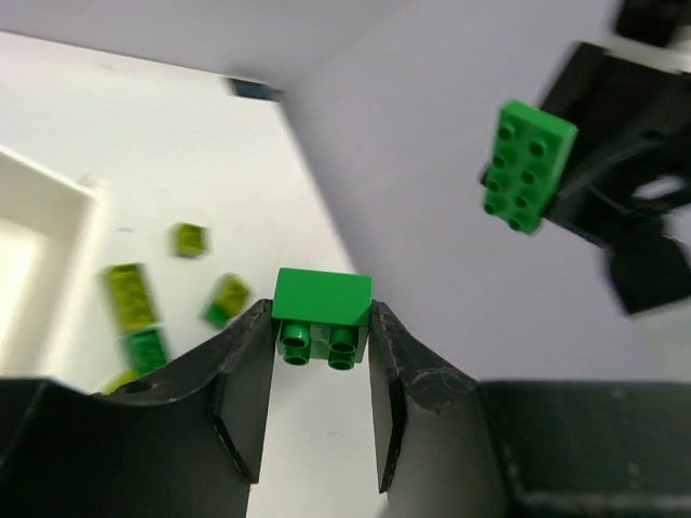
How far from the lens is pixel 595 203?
0.786 ft

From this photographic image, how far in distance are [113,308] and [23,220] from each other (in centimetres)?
13.7

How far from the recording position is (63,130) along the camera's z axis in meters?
0.419

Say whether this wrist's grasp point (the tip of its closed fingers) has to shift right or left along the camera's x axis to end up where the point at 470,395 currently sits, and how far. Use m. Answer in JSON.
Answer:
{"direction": "right", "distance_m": 0.018}

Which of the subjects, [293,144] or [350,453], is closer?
[350,453]

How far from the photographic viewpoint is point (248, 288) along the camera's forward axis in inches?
20.09

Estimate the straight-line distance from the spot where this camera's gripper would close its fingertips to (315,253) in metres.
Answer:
0.550

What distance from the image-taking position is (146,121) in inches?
19.92

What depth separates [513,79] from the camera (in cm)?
64.0

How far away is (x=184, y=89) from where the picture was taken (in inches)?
22.74

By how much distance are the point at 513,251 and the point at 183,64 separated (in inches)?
22.96

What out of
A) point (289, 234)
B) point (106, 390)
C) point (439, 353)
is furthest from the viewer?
point (439, 353)

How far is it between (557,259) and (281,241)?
0.438 meters

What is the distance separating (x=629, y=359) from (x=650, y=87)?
56.3 cm

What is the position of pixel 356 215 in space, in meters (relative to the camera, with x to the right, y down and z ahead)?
(0.037, -0.092, 0.815)

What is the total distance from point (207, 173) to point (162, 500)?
0.545 m

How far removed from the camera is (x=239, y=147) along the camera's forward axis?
0.631m

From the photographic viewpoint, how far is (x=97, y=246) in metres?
0.258

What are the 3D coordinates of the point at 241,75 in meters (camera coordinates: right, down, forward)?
(-0.159, -0.310, 0.695)

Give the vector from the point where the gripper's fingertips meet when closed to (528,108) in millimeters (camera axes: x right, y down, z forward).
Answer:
(87, -83, 31)

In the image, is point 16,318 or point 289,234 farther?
point 289,234

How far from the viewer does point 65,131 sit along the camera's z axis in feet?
1.381

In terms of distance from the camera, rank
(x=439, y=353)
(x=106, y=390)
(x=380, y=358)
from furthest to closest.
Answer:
1. (x=439, y=353)
2. (x=106, y=390)
3. (x=380, y=358)

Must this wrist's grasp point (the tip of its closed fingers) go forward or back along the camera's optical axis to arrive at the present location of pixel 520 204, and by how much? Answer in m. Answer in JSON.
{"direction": "forward", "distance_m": 0.057}

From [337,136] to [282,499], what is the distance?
60.0 cm

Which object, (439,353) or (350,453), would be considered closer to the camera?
(350,453)

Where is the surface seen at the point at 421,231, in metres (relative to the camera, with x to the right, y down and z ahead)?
(0.152, -0.057, 0.765)
